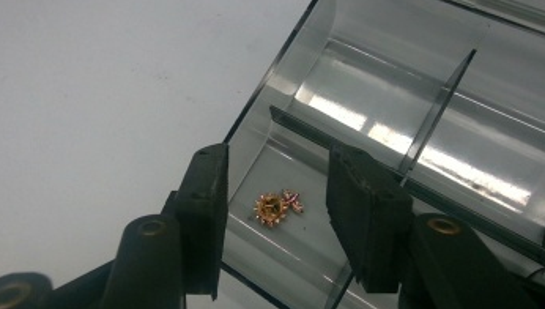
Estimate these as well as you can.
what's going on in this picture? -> a gripper with two dark fingers is hovering over a clear divided tray on a pale surface, with a small gold trinket lying in one of its compartments.
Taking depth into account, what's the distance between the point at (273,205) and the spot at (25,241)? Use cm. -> About 13.2 cm
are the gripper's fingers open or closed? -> open, with a gap between them
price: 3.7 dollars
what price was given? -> the price given was 3.7 dollars.
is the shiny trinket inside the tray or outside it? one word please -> inside
